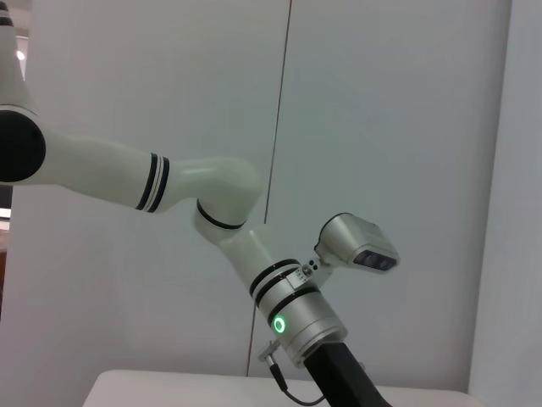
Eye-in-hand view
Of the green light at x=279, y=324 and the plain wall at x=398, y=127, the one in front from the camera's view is the green light.
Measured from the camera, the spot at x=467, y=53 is 0.826 m away.
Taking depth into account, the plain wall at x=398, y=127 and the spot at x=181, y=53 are 0.355 m apart.
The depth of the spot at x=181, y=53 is 0.767 m.
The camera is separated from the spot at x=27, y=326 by 0.772 m.
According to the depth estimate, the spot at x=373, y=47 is 0.803 m from the camera.
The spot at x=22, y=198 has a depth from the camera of 0.761 m.
